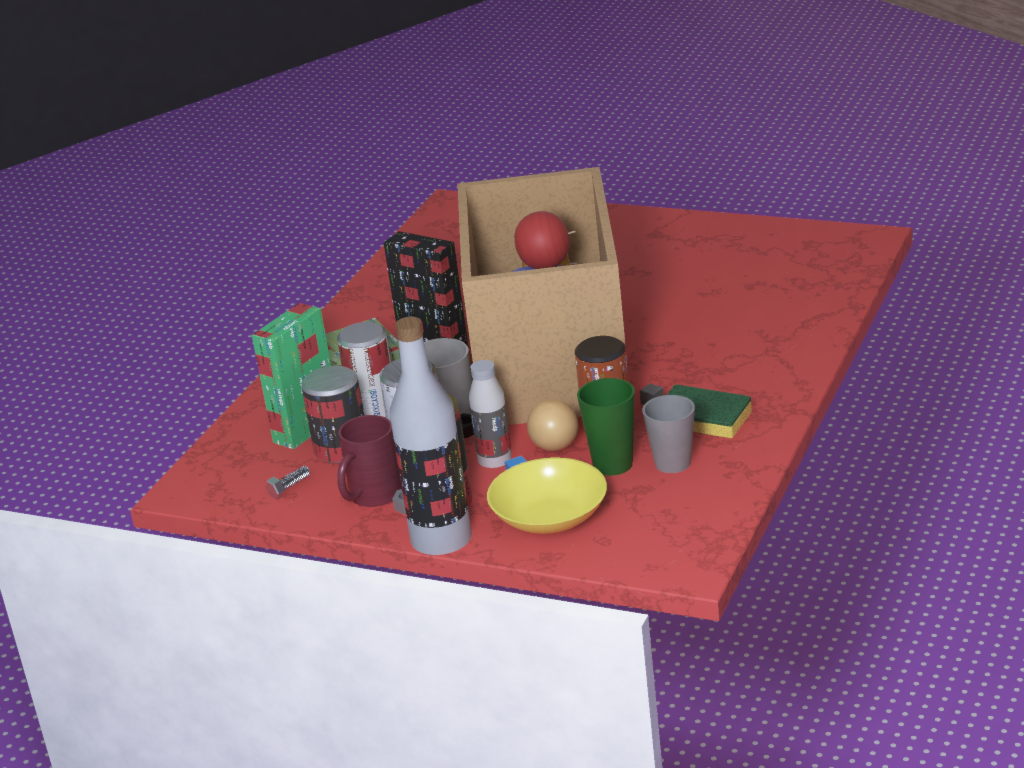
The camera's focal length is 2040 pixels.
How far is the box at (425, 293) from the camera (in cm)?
295.3
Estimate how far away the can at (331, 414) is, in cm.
262.3
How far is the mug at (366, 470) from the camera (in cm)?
260.7
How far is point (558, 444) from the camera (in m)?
2.616
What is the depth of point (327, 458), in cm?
267.4
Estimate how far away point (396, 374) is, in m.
2.641
